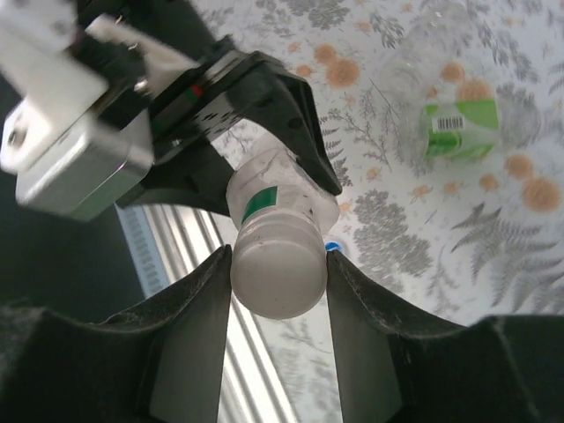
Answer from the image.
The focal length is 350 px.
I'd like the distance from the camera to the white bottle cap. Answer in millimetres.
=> 136 mm.
